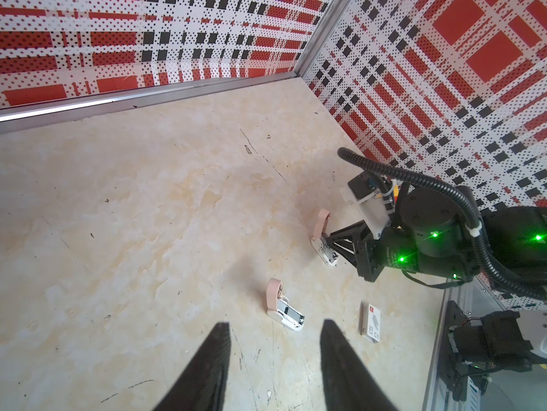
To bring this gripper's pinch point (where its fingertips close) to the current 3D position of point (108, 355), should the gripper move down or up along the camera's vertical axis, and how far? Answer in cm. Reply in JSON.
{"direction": "down", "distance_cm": 10.2}

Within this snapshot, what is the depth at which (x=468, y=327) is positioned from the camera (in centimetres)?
48.6

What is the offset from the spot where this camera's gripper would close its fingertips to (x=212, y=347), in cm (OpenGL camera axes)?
(-2.0, 0.6, 1.7)

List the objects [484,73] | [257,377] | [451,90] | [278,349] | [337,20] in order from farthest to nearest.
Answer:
[337,20]
[451,90]
[484,73]
[278,349]
[257,377]

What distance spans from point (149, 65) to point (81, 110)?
15.2 cm

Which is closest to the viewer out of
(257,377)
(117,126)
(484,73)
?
(257,377)

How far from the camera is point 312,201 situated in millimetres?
515

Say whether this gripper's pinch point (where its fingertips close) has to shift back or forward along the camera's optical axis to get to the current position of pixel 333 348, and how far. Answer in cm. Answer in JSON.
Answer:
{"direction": "back", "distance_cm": 1.7}

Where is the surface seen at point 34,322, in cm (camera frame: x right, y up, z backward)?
(-24.3, -11.1, -23.9)

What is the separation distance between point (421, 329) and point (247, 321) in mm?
403

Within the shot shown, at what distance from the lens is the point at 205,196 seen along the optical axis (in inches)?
15.47

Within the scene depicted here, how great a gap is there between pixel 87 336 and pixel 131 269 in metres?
0.07

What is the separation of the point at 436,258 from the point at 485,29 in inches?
21.57

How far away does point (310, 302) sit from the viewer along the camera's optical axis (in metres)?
0.40

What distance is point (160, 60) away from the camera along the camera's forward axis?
44.9 cm

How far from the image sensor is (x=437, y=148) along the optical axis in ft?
2.13

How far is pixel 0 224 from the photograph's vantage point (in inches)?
10.17

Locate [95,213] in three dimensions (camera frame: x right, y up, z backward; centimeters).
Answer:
(-23.3, -1.0, -30.6)

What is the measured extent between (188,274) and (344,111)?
2.245 feet

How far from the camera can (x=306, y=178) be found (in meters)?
0.54

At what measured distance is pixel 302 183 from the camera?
20.63 inches

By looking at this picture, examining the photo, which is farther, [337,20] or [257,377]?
[337,20]

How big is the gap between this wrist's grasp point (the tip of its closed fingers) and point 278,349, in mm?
288

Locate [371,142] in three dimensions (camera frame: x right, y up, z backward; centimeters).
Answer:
(32.2, 19.1, -75.6)

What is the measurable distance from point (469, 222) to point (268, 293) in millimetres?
249

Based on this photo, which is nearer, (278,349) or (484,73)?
(278,349)

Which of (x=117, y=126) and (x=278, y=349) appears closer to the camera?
(x=278, y=349)
